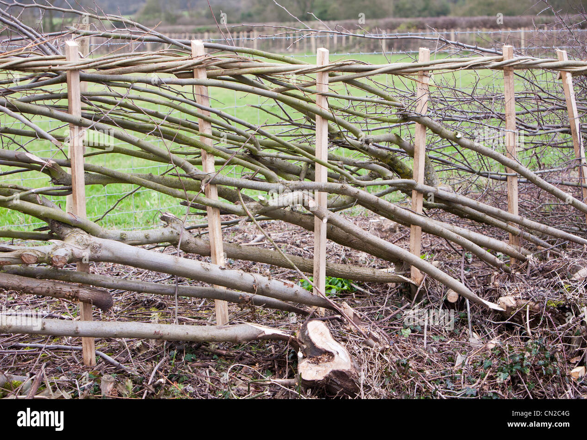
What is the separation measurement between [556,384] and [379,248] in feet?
4.12

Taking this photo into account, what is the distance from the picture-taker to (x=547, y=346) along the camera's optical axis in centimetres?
283

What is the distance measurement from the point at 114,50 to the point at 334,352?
2.00m

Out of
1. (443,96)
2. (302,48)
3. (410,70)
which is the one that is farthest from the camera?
(302,48)

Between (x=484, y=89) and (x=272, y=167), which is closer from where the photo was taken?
(x=272, y=167)

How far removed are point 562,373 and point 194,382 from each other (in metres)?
2.02

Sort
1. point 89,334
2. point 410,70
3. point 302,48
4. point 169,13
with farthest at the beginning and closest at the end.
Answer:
1. point 169,13
2. point 302,48
3. point 410,70
4. point 89,334

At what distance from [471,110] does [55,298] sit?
3517 mm

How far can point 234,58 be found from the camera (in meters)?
2.76

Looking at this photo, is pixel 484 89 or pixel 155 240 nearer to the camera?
pixel 155 240

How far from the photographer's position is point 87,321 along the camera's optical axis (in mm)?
2443

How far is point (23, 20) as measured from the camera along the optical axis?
3.27m

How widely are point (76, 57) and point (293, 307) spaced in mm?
1871

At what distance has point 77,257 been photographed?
2275 millimetres

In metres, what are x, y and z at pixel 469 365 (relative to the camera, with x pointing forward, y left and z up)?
(2.80, -1.02, -0.84)

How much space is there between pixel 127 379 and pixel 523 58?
3.11 m

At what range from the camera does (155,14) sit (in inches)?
693

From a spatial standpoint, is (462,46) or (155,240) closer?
(155,240)

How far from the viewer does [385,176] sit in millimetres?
3403

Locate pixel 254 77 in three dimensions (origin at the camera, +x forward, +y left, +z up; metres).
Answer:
(3.01, 0.24, 0.89)

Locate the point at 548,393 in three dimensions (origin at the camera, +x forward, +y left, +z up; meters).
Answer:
(2.61, -1.37, -0.93)

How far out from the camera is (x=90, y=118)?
9.21 feet

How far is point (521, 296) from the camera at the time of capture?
314cm
